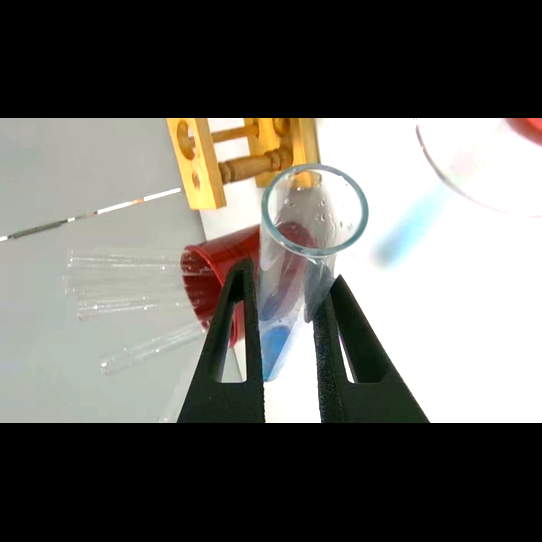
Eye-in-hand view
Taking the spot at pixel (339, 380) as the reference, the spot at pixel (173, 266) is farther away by 36.4 centimeters.
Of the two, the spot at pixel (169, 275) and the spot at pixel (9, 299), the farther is the spot at pixel (169, 275).
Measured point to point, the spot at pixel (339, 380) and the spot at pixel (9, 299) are 38.7 centimeters apart.
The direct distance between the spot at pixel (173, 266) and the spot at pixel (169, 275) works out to 1.3 centimeters.
